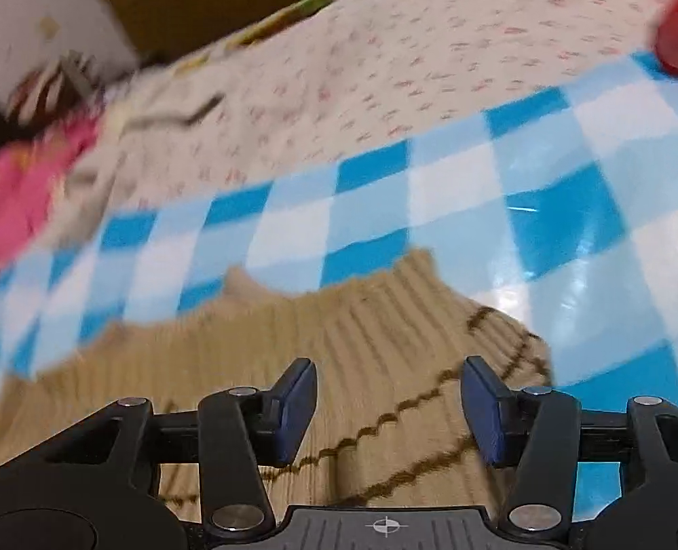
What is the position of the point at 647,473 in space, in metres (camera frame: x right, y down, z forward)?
(0.044, 0.030, 0.059)

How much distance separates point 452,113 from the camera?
0.370 m

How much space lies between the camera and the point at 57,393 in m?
0.297

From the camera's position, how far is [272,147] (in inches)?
17.61

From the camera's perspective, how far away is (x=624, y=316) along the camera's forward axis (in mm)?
174

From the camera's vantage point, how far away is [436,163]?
300 millimetres

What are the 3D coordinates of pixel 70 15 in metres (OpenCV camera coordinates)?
(-1.103, -1.005, 1.621)

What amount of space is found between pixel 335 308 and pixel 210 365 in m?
0.079

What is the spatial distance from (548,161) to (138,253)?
309 millimetres

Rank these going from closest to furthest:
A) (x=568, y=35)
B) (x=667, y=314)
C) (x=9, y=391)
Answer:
1. (x=667, y=314)
2. (x=9, y=391)
3. (x=568, y=35)

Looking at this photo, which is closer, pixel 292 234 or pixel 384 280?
pixel 384 280

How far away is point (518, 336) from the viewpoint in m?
0.196

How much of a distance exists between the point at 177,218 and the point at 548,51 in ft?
1.086

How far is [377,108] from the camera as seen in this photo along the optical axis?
0.432 m

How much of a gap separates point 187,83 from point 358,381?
58.8 cm

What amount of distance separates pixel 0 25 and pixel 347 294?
1791 mm

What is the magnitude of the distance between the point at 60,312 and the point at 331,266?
253mm

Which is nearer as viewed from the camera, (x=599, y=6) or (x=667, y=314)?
(x=667, y=314)

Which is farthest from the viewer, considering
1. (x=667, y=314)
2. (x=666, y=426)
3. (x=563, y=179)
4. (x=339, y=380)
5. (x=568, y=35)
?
(x=568, y=35)

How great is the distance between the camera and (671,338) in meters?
0.153

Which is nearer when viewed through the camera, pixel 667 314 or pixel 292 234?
pixel 667 314

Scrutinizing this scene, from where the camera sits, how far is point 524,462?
69 millimetres

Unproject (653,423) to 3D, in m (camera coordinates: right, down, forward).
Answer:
(0.053, 0.027, 0.072)
